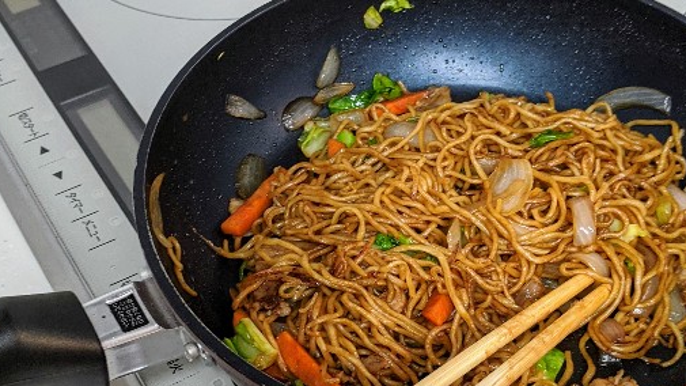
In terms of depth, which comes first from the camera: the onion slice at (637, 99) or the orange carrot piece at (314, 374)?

the orange carrot piece

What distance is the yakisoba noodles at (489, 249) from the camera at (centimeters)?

approximately 50.0 centimeters

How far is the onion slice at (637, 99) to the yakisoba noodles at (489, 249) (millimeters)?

approximately 107 millimeters

